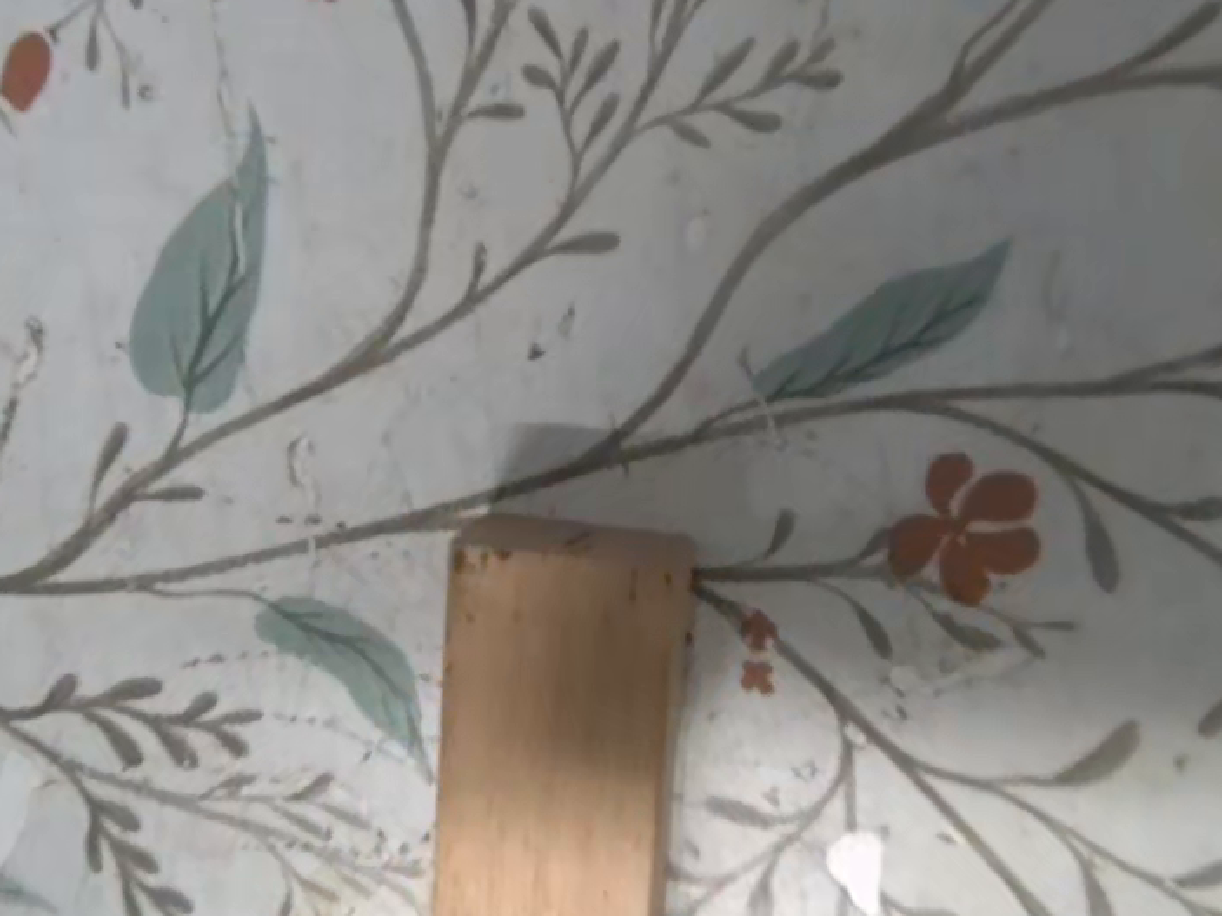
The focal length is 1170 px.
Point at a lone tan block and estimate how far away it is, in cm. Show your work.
Location: (553, 869)
Endpoints: (431, 870), (664, 892)
Span in the image = √((664 − 431)² + (892 − 870)²) = 234 px
True span ≈ 2.6 cm
Distance = focal length × true span ÷ span in the image = 1170 × 2.6 ÷ 234 = 13.0 cm
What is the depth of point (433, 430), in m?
0.136
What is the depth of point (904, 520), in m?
0.130
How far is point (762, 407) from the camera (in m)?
0.130
